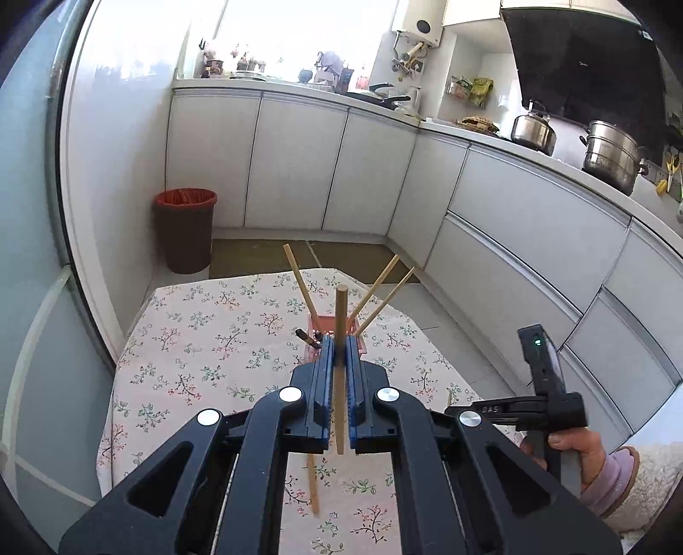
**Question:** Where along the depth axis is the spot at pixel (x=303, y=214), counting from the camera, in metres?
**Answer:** 1.271

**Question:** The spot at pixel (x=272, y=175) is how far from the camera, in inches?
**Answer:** 43.3

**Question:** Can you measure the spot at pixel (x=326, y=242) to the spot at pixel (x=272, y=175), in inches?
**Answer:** 19.0

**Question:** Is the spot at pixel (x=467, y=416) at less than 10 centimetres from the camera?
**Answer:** Yes

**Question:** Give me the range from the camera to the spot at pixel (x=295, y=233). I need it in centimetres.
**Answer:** 132.9

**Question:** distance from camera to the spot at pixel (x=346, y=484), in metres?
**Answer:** 0.262

